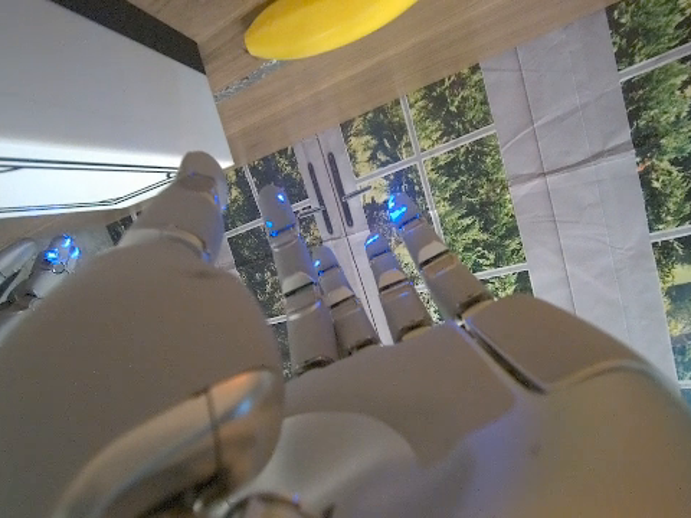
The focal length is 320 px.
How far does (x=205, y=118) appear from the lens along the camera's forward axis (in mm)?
226

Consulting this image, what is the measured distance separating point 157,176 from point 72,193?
0.151 ft

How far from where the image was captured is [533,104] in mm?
442

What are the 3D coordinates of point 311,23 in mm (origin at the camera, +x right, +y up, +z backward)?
(-21, 139, -212)

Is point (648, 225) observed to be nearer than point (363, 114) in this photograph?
Yes

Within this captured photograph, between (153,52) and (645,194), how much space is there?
55.2 centimetres

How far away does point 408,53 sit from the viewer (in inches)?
14.19

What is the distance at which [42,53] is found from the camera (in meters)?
0.14

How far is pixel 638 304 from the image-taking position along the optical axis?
43.4cm

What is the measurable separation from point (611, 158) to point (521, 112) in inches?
5.04

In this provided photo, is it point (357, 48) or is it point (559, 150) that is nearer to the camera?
point (357, 48)

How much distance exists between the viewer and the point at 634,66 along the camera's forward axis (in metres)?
0.39

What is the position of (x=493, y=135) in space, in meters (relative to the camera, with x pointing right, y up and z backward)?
(0.218, 0.166, -0.469)

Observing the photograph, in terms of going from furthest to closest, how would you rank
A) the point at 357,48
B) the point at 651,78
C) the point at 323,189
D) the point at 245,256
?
1. the point at 245,256
2. the point at 323,189
3. the point at 651,78
4. the point at 357,48

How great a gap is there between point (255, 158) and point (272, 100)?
0.27m

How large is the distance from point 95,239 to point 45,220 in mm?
275

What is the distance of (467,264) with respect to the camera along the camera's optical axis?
52.2 centimetres

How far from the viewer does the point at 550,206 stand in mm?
456

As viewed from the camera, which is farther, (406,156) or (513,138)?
(406,156)

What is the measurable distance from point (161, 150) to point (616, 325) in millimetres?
580

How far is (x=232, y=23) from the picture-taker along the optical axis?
22.7 cm

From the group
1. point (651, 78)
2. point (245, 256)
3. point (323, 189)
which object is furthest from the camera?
point (245, 256)

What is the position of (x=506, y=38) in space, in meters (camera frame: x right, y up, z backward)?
(0.198, 0.249, -0.394)
